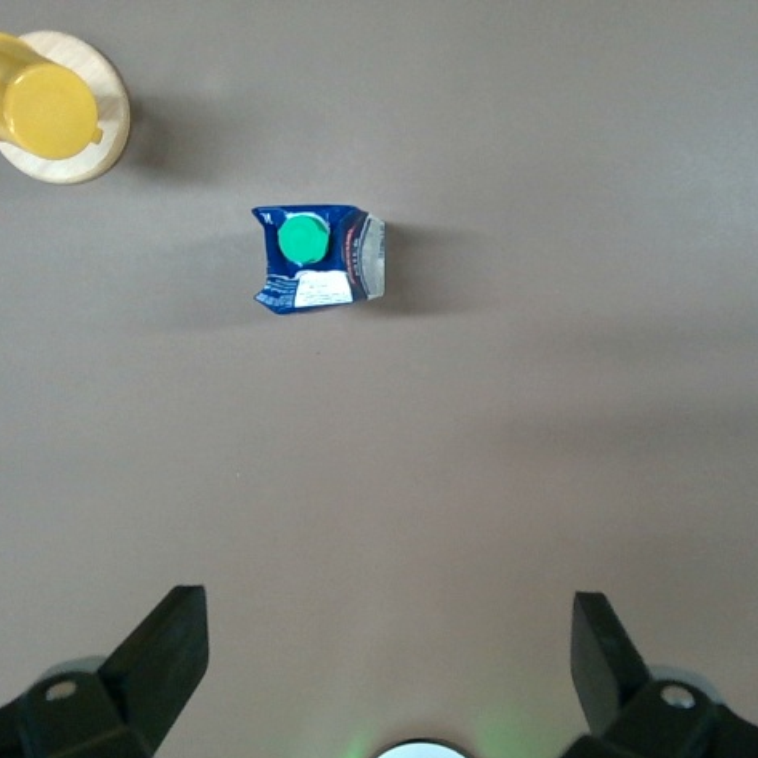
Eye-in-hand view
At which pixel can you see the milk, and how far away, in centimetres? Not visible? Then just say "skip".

(319, 257), 40.5 cm

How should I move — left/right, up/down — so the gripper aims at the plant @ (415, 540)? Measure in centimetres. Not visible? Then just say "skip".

skip

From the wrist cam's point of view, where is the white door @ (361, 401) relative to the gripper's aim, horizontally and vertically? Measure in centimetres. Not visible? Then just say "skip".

skip

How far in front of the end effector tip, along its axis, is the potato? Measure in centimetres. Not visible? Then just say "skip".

skip

